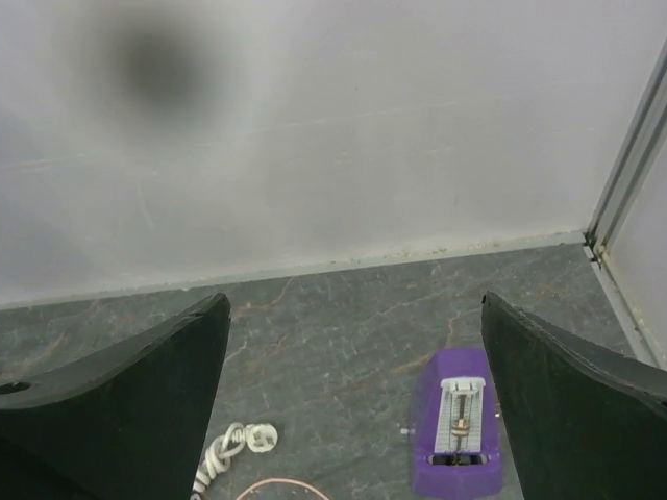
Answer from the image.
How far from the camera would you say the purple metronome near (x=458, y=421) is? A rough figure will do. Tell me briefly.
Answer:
Close to 366 mm.
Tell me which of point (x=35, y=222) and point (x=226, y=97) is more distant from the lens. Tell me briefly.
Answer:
point (x=35, y=222)
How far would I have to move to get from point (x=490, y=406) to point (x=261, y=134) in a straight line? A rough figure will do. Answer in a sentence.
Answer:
They're about 372 mm apart.
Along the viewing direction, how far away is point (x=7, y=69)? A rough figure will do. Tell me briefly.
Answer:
About 459 mm.
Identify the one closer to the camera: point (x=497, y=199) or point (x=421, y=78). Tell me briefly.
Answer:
Point (x=421, y=78), it seems.
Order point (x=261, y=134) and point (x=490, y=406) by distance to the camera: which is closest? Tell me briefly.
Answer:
Closer: point (x=490, y=406)
